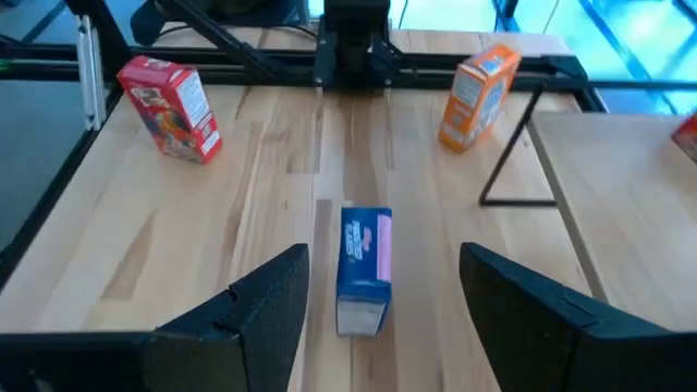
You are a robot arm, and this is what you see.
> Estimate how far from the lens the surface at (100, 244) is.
About 398 millimetres.
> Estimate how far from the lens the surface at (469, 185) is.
About 462 millimetres.
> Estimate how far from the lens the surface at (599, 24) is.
About 2426 millimetres.
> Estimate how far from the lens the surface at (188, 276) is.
About 379 millimetres.
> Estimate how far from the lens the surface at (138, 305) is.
About 359 millimetres.
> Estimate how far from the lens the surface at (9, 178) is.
About 466 millimetres.
